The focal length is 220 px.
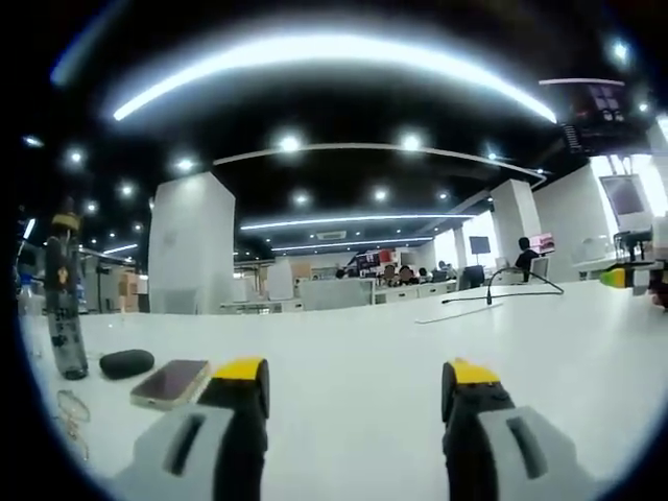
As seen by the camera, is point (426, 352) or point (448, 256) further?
point (448, 256)

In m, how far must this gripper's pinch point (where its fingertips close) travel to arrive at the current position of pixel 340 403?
0.120

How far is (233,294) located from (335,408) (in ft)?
8.506

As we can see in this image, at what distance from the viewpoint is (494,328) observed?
1.159 ft

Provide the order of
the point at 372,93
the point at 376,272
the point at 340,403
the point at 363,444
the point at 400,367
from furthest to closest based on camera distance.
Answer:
the point at 376,272
the point at 372,93
the point at 400,367
the point at 340,403
the point at 363,444

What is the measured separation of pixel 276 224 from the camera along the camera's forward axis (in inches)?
204.27

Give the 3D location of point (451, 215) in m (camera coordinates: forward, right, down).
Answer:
(5.692, 2.839, -1.174)

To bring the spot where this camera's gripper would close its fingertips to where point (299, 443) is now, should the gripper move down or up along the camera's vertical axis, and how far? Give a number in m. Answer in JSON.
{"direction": "down", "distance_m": 0.094}

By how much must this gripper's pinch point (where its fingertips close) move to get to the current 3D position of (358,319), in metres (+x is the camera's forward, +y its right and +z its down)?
(0.594, 0.028, 0.160)

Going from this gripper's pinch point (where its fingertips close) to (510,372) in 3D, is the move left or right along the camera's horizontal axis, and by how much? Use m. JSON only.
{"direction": "right", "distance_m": 0.182}

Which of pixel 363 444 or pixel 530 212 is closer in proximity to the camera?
pixel 363 444

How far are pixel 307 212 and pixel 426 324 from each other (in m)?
5.249

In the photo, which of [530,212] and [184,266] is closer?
[184,266]

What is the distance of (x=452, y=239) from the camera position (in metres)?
6.222

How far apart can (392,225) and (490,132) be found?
12.139ft

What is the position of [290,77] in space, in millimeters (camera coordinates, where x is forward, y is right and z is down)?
(1701, -642, -1912)

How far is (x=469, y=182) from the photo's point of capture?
4.327m

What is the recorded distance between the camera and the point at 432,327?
0.473m

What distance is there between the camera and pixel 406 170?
394.2 centimetres

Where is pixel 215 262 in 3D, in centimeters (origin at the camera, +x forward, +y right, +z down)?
(261.9, -186.0, 7.4)

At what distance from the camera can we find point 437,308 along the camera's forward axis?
73.1 cm

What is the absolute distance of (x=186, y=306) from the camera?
3.673 ft

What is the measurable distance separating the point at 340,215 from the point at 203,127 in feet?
13.379

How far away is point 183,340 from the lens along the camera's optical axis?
1.378ft

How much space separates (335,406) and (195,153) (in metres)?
3.735

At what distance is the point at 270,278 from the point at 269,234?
3.643 metres

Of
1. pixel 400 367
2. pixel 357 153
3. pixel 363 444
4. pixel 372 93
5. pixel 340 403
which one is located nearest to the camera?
pixel 363 444
